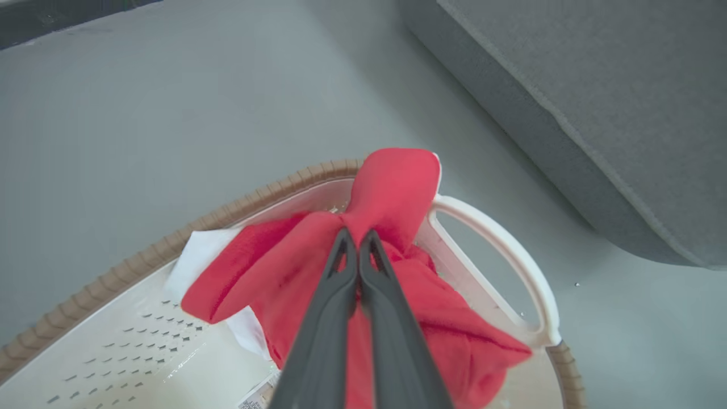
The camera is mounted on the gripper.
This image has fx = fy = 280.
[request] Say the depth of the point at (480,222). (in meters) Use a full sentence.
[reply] The range from the camera to the point at (480,222) is 0.147 m.
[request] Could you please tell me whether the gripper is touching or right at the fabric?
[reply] Yes, the gripper's fingertips are at the fabric.
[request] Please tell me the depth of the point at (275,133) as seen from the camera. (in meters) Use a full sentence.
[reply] From the viewpoint of this photo, the point at (275,133) is 0.388 m away.
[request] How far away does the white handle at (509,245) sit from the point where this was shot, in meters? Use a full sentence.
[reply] Looking through the camera, the white handle at (509,245) is about 0.141 m away.
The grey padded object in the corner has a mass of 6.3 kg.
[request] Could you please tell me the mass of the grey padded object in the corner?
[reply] The grey padded object in the corner has a mass of 6.3 kg.
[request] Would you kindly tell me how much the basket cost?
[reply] I can't tell from the photo.
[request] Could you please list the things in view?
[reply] Red cloth, white cloth or paper, basket with a handle, gripper fingers, grey padded object, grey surface.
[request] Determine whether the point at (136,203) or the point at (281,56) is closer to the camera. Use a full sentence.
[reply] Between the point at (136,203) and the point at (281,56), the one that comes first in depth is the point at (136,203).
